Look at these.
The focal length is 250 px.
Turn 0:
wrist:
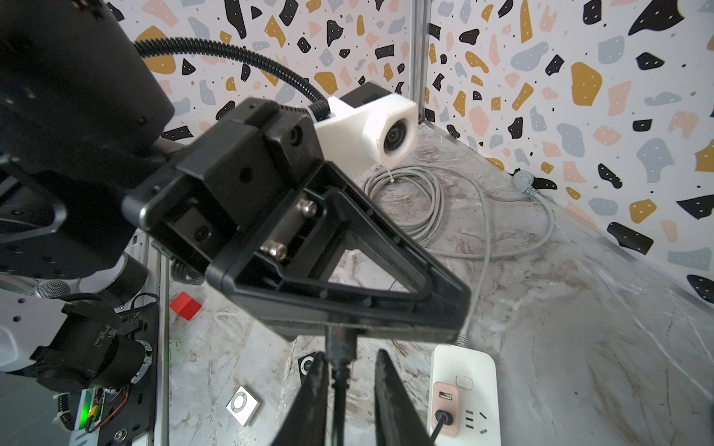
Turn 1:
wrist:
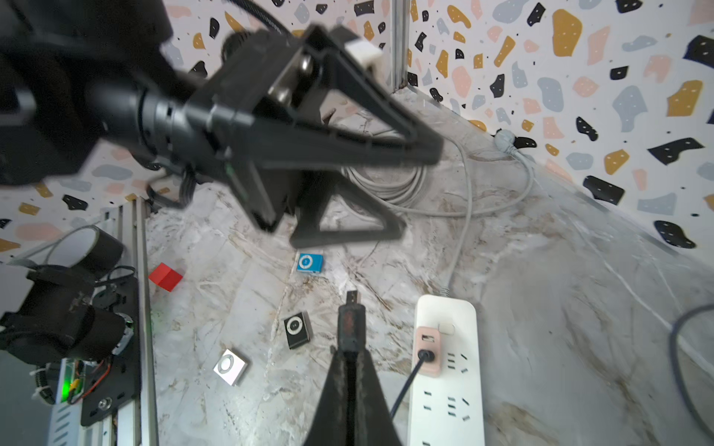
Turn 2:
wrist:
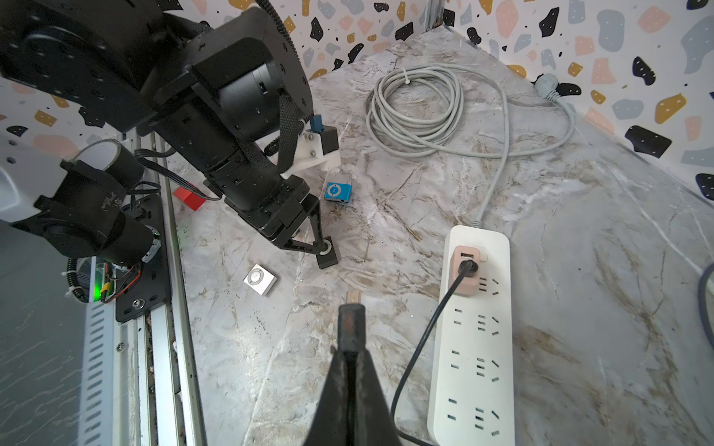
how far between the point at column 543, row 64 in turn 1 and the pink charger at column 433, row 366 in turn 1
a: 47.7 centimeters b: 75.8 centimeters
a

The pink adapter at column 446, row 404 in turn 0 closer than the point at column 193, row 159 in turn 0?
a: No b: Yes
a

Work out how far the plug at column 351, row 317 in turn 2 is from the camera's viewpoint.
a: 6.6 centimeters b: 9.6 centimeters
b

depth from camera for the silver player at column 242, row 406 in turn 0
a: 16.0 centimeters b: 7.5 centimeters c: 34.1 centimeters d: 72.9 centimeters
c

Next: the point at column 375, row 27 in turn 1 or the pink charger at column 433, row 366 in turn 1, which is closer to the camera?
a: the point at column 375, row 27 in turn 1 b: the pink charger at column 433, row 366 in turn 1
b

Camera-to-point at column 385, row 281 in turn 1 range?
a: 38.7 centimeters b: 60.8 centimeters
a

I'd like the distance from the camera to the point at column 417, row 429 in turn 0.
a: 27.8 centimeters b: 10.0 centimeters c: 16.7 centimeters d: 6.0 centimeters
d

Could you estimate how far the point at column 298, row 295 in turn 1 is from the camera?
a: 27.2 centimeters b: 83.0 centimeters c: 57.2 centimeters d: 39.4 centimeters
d

